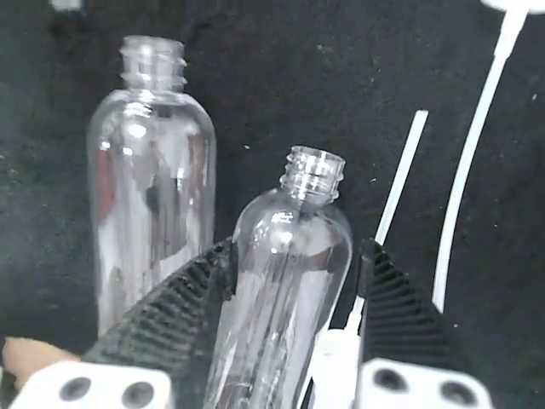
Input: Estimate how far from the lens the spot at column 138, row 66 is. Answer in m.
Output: Approximately 0.125 meters.
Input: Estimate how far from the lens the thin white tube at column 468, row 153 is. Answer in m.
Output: Approximately 0.139 meters.
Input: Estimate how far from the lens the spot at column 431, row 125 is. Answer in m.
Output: Approximately 0.137 meters.
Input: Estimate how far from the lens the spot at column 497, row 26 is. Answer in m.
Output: Approximately 0.126 meters.
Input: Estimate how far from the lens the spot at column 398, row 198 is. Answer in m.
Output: Approximately 0.146 meters.
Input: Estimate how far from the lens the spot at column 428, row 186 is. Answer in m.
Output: Approximately 0.143 meters.
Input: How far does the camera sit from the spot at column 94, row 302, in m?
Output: I'd estimate 0.173 meters.
